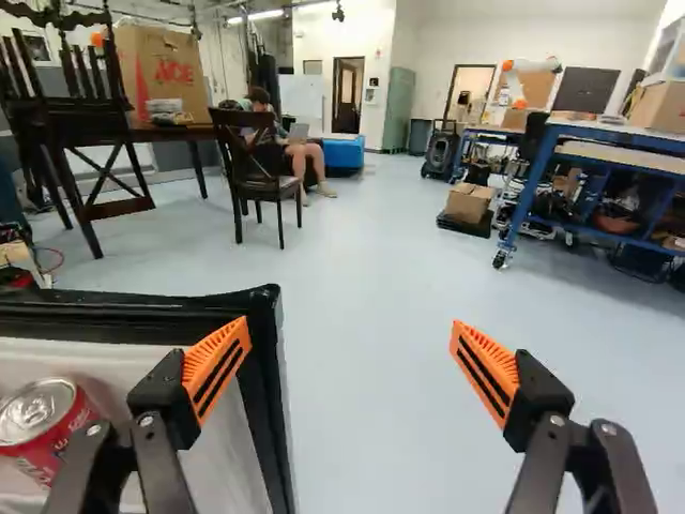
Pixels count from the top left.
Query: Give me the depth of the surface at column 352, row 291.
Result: 154.5 centimetres, roughly.
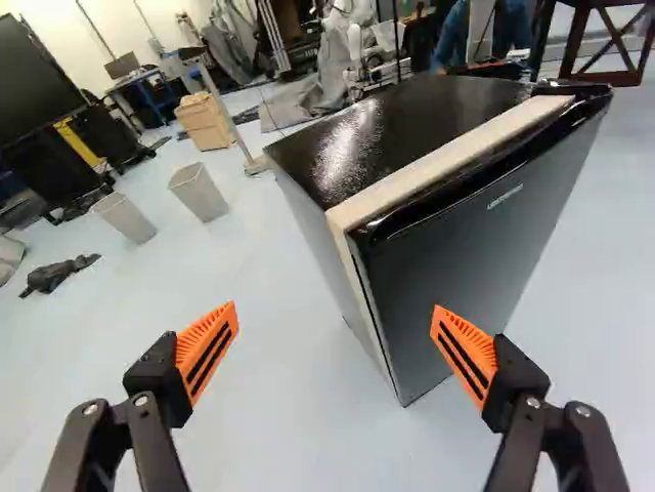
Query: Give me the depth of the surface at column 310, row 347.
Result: 103.7 centimetres, roughly.
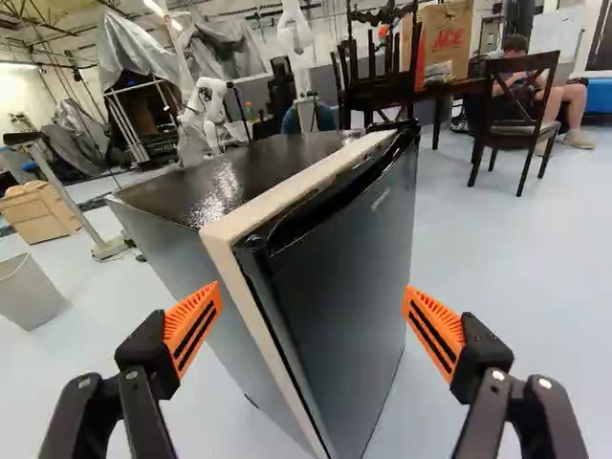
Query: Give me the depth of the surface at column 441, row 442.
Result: 62.5 centimetres, roughly.
